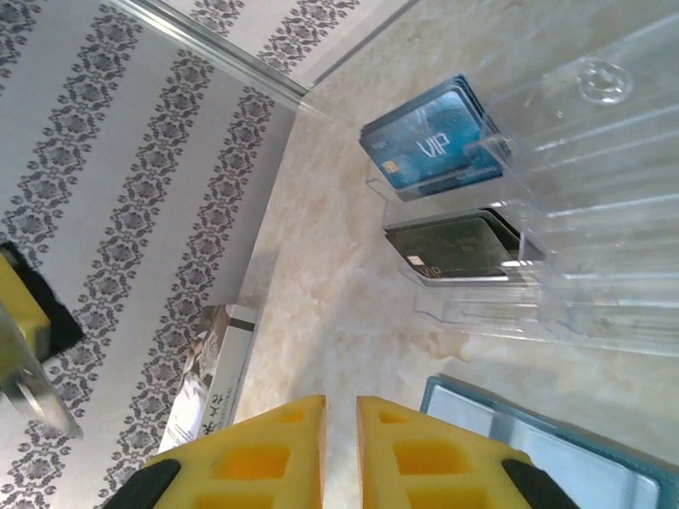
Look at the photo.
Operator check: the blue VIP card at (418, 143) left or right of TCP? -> Right
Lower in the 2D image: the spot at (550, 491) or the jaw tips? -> The spot at (550, 491)
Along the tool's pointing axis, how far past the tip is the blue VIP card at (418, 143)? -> 181 millimetres
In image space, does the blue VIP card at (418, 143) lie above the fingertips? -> Yes
